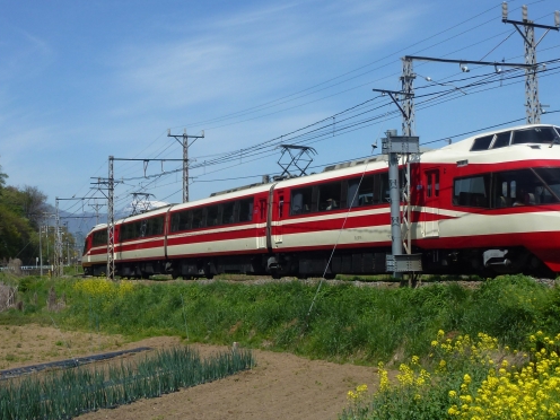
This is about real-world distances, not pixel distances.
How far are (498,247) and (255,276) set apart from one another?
43.8 ft

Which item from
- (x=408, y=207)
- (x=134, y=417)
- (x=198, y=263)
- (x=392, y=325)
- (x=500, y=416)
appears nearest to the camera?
(x=500, y=416)

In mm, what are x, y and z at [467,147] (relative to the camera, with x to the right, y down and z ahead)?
(4266, -1424, 17107)

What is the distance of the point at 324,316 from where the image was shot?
644 inches

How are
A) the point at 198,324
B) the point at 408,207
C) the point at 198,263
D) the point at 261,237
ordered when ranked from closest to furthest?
the point at 408,207 < the point at 198,324 < the point at 261,237 < the point at 198,263

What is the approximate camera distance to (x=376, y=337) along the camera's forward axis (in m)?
14.3

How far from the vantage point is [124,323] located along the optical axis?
25327 mm

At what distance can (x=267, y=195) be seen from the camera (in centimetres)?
2478

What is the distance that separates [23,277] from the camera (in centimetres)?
4945

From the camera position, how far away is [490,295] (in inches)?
509

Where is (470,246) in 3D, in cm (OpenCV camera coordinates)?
(407, 78, 1621)

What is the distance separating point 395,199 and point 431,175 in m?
1.18

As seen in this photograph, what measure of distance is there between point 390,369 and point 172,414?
13.5 ft

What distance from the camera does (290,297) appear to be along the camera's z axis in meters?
18.2

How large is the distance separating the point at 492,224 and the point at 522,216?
0.77 meters

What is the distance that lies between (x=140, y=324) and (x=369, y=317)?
37.0 ft

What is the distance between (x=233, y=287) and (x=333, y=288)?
5080 millimetres

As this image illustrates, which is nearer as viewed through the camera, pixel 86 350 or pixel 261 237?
pixel 86 350

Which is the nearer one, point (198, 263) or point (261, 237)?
point (261, 237)

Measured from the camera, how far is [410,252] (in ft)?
56.7

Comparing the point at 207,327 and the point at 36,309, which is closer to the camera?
the point at 207,327

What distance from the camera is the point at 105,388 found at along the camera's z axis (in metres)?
12.0

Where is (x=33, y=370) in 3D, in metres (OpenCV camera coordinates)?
(-5.27, 3.44, 16.15)
